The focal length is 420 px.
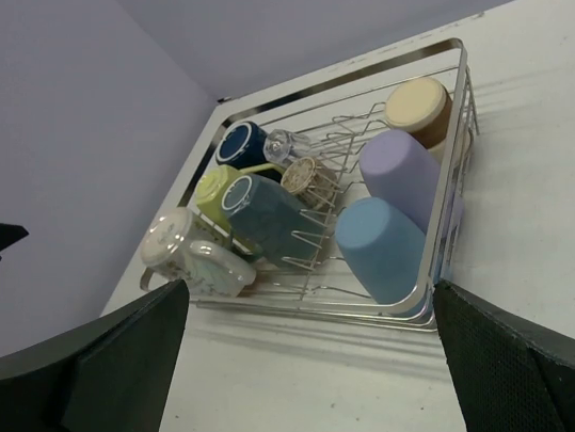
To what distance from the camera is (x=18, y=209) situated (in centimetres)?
78.1

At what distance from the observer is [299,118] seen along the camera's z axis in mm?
749

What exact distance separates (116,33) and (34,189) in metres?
0.380

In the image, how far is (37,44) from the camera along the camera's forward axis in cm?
81.4

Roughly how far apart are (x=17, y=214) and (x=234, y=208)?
0.537 metres

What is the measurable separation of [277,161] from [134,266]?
0.449 meters

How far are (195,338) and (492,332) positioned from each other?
559mm

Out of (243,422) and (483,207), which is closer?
(483,207)

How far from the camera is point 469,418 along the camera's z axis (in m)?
0.113

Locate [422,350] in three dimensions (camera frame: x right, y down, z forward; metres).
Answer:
(0.127, 0.126, 0.385)

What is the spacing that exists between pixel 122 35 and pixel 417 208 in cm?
83.5

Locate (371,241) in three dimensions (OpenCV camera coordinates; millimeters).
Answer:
(64, 19, 316)

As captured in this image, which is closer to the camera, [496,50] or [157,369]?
[157,369]

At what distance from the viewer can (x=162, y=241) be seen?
1.681 feet

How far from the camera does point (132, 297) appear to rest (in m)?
0.793

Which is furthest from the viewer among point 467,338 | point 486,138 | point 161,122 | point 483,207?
point 161,122

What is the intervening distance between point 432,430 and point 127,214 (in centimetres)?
76.7

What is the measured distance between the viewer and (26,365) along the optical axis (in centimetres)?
7.2

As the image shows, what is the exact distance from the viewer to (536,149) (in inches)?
16.56

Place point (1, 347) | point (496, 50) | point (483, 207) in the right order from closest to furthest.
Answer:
point (483, 207) < point (496, 50) < point (1, 347)

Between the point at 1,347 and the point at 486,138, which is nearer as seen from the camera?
the point at 486,138

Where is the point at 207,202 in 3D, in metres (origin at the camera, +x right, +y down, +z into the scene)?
(-0.098, -0.017, 0.525)

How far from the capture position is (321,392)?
0.430 metres
